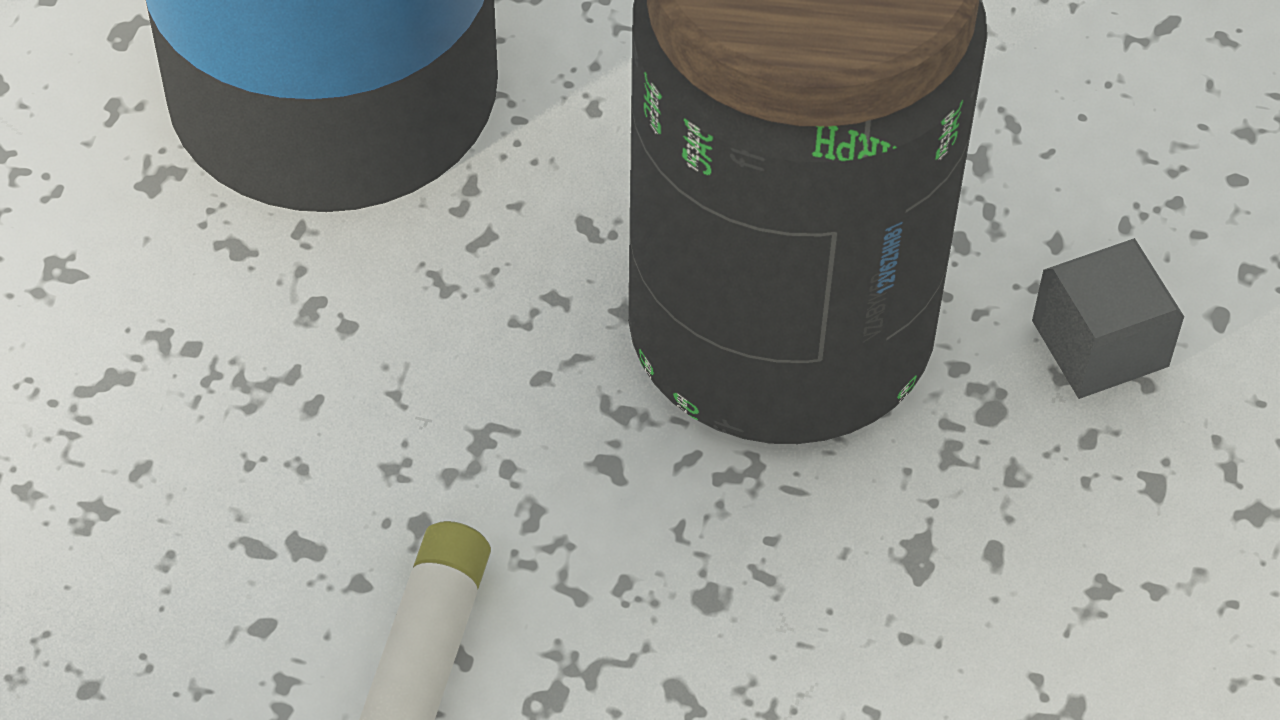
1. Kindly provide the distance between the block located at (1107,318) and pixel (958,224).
Approx. 0.053 m.
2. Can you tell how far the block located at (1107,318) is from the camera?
Approx. 0.589 m.
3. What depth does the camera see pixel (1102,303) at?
Approx. 0.591 m.
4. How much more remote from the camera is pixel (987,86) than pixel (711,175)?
Approx. 0.129 m.
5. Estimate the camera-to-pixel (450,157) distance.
Approx. 0.633 m.
